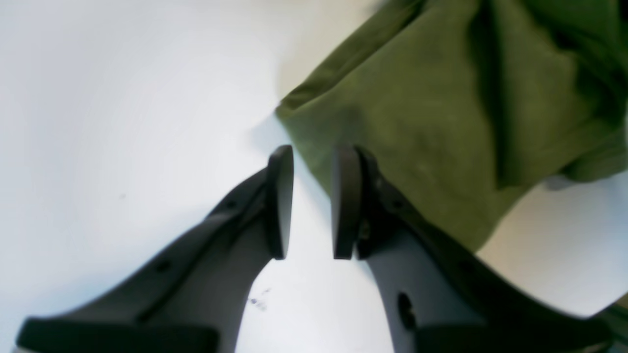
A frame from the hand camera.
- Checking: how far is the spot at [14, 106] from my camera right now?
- 18.9 cm
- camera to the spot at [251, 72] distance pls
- 19.0 cm
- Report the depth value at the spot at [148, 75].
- 18.9 cm
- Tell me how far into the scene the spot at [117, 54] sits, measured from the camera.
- 18.8 cm
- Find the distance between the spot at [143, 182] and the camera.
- 19.1 cm
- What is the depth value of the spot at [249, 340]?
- 19.4 cm
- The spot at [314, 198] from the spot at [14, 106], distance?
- 22.9 cm
